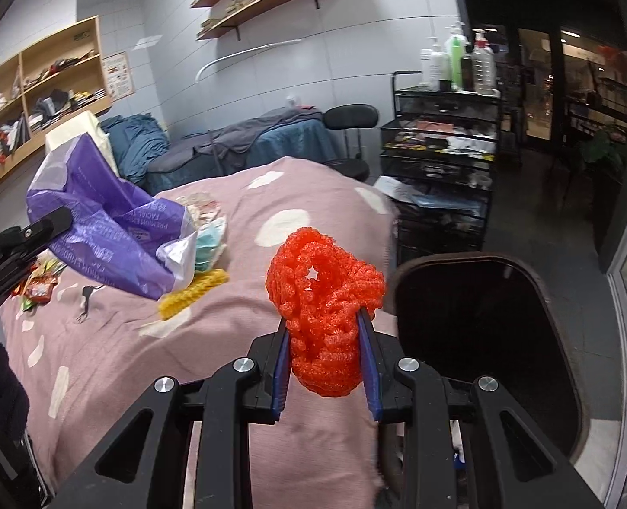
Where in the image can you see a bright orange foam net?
(325, 308)

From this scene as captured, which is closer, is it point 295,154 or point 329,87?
point 295,154

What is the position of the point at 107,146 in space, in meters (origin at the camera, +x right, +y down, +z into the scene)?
(-1.379, -0.702, 1.259)

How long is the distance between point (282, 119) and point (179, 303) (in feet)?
3.632

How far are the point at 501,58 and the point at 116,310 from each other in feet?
11.786

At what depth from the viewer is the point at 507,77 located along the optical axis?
6.059 feet

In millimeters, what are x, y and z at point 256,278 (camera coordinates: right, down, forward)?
(-56, 24, 255)

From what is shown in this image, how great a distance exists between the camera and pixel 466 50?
545 millimetres

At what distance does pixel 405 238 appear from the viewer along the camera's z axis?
2.881 feet

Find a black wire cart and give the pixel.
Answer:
(442,144)

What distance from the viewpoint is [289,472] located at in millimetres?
128

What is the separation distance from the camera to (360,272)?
0.130 metres

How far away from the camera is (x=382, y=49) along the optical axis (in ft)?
3.235

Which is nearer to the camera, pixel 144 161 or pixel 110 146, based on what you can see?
pixel 110 146

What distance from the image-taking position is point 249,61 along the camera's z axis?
1451 millimetres

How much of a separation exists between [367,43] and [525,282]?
1.325 meters

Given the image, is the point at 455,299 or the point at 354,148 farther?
the point at 354,148

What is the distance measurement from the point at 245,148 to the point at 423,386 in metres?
1.101

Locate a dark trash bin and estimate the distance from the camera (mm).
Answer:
(494,338), 340 mm

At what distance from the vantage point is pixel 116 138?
182.4 centimetres
